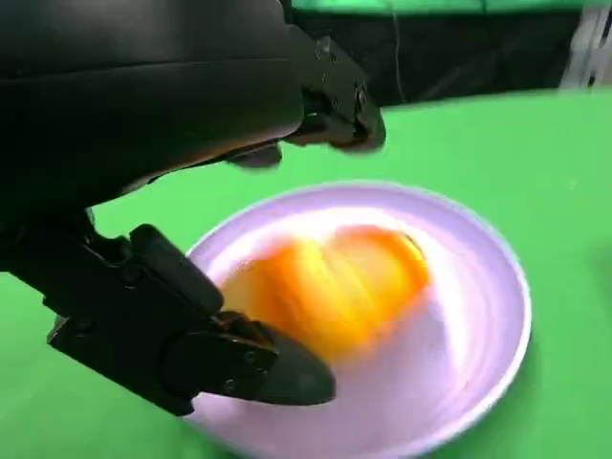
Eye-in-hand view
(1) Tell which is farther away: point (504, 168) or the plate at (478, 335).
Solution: Point (504, 168).
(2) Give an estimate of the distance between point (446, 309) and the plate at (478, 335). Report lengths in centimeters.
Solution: ~2.2 centimeters.
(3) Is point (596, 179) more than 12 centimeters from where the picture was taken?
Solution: Yes.
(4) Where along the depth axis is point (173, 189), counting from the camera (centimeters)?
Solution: ~38.7 centimeters.
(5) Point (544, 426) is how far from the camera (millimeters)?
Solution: ~152 millimeters.
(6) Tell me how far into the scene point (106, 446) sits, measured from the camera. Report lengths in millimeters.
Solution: ~173 millimeters.
